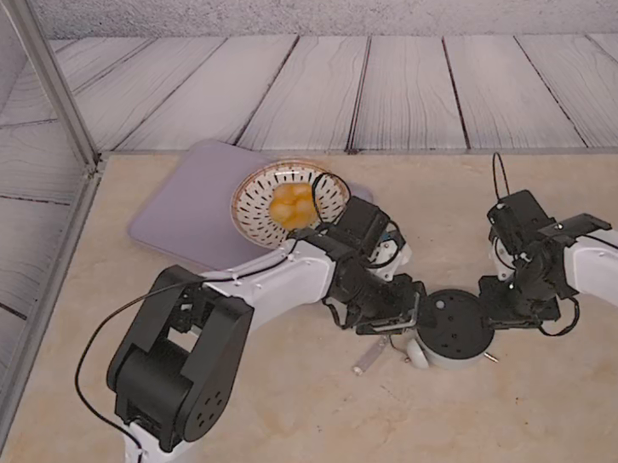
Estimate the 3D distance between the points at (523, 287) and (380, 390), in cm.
27.7
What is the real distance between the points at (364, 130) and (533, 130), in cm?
32.3
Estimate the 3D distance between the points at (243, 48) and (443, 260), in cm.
49.5
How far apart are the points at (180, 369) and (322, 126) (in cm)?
74.5
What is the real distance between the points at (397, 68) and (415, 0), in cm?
13.1
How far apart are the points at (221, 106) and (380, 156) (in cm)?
31.4
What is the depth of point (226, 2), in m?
1.033
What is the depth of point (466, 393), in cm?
92.0
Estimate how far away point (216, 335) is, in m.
0.537
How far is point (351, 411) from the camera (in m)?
0.909
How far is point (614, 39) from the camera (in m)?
1.085
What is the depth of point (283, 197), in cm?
112.2
